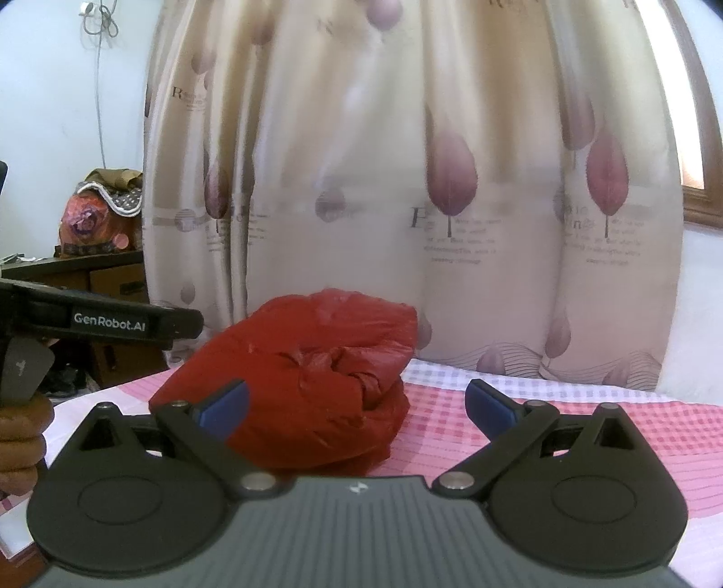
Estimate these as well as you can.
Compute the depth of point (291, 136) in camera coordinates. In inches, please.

27.1 in

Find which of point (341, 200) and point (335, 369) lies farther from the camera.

point (341, 200)

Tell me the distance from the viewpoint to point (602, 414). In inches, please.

2.9 in

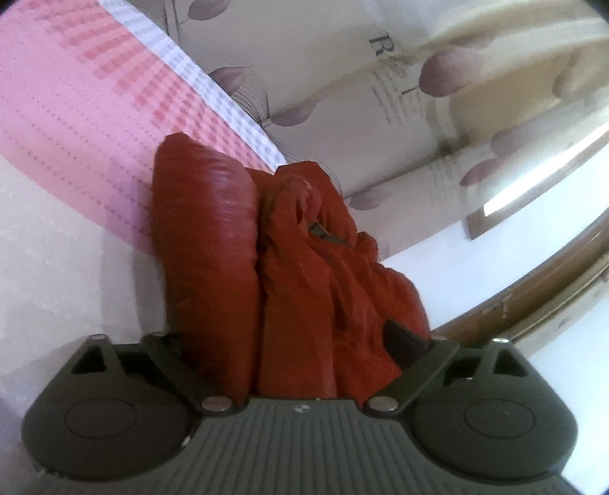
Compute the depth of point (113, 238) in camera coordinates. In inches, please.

5.2 in

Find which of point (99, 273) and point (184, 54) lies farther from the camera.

point (184, 54)

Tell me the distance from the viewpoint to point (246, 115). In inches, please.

18.3 in

